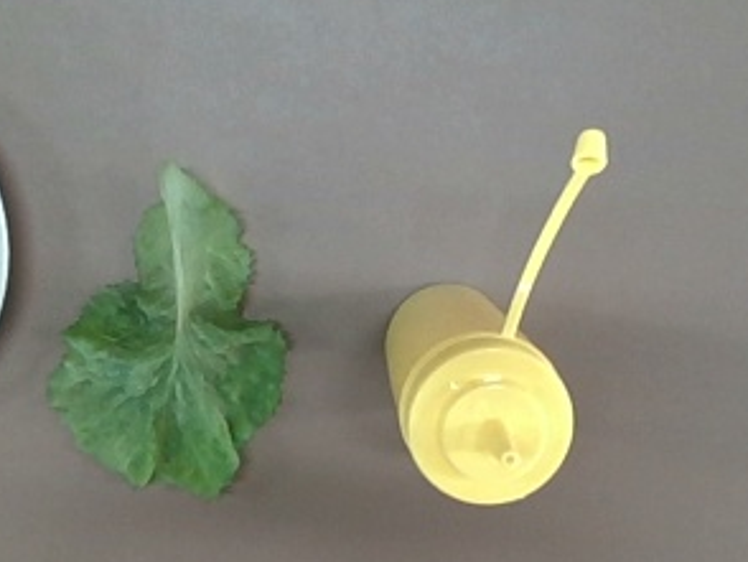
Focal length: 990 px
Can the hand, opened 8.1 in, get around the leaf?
Yes

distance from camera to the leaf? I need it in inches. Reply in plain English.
The depth is 20.4 in.

